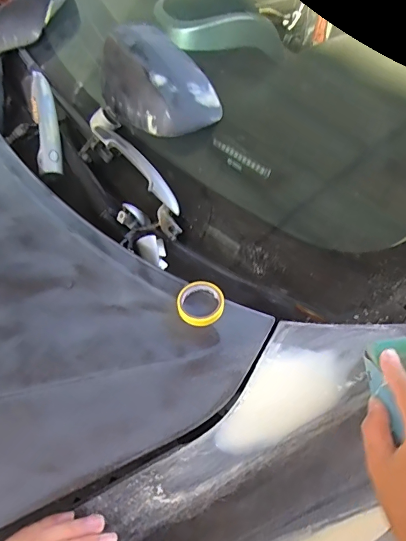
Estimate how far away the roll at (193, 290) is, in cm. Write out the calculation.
Endpoints: (176, 303), (225, 303)
Actual span ≈ 4.9 cm
Apparent span = 225 - 176 = 49 px
Focal length ≈ 430 px
Depth = focal length × actual span / apparent span = 430 × 4.9 / 49 = 43.0 cm
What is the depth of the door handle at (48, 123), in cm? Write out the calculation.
Endpoints: (40, 72), (51, 175)
Actual span ≈ 15.5 cm
Apparent span = √((51 - 40)² + (175 - 72)²) = 104 px
Depth = focal length × actual span / apparent span = 430 × 15.5 / 104 = 64.1 cm
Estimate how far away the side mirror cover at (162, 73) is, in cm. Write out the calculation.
Endpoints: (102, 94), (217, 94)
Actual span ≈ 16.3 cm
Apparent span = 217 - 102 = 115 px
Depth = focal length × actual span / apparent span = 430 × 16.3 / 115 = 60.9 cm
